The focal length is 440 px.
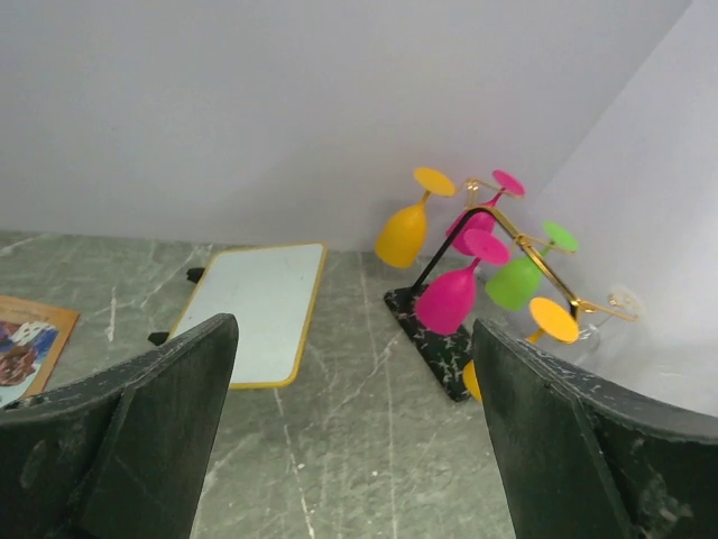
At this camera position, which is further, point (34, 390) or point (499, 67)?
point (499, 67)

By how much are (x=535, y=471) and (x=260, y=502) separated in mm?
541

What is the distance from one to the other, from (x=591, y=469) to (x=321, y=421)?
0.629 m

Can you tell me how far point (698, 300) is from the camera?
29.28 inches

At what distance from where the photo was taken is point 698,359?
741 millimetres

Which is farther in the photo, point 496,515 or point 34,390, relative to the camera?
point 496,515

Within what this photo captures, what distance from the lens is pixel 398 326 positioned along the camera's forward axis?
34.75 inches

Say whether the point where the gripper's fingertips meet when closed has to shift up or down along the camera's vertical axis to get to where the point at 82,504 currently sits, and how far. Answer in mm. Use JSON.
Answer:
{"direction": "down", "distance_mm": 18}

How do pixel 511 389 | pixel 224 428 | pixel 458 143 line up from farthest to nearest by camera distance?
pixel 458 143
pixel 224 428
pixel 511 389

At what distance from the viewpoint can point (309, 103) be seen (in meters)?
0.701

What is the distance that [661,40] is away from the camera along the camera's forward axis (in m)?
0.818

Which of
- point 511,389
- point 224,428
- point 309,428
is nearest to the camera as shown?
point 511,389

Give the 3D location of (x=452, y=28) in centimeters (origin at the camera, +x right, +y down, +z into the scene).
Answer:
(14.8, -38.0, 67.8)

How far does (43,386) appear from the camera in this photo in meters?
0.544

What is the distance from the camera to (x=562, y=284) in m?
0.676

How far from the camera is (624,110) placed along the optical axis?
33.98 inches

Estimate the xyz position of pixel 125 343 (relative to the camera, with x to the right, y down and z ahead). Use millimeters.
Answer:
(-337, 102, 631)

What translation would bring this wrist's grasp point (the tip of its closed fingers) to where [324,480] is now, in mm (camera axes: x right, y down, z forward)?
(-47, 268, 455)

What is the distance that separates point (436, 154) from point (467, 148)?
66mm

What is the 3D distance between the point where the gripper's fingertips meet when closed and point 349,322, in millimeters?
692

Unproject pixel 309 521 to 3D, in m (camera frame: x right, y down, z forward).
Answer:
(-0.063, 0.319, 0.559)

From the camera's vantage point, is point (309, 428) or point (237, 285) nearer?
point (309, 428)

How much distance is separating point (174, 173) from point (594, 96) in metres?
0.812

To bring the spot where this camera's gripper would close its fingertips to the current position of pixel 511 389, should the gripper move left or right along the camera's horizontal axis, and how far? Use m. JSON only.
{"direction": "right", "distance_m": 0.039}

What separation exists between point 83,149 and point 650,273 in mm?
982

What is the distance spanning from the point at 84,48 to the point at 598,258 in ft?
3.108

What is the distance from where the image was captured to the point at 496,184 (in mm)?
981
